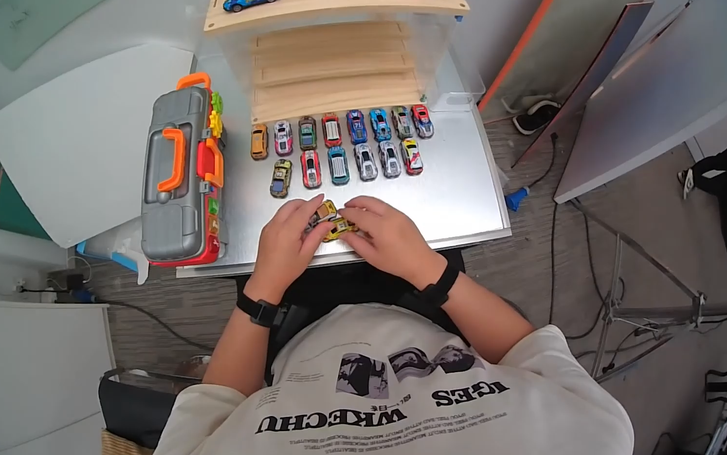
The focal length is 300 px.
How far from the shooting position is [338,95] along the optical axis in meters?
0.52

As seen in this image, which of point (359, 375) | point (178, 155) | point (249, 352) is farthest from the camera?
point (249, 352)

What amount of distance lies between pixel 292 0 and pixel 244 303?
1.344 feet

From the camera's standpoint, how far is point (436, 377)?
252mm

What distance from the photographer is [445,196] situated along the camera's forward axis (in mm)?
498

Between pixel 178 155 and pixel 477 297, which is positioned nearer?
pixel 178 155

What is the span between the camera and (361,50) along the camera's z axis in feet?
1.57

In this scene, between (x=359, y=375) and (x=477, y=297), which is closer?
(x=359, y=375)

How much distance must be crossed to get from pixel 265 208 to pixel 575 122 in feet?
6.11

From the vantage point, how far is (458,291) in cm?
39.4

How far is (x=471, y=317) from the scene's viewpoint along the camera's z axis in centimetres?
37.7

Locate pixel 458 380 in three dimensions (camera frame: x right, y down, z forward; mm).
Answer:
(89, 142, 243)

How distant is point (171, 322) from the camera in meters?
1.08

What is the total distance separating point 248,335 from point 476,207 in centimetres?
42.1

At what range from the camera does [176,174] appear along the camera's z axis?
1.091ft

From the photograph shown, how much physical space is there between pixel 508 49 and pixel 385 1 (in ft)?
2.97

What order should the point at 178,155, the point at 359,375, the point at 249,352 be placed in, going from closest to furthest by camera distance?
the point at 359,375 → the point at 178,155 → the point at 249,352

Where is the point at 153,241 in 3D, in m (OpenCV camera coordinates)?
(-0.275, 0.021, 0.321)

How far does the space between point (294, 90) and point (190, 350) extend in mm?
1111

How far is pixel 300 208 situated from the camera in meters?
0.42

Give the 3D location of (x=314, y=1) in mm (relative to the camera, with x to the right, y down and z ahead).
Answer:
(-55, -264, 273)

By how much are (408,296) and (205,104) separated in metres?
0.43

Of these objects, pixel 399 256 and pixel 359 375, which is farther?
pixel 399 256
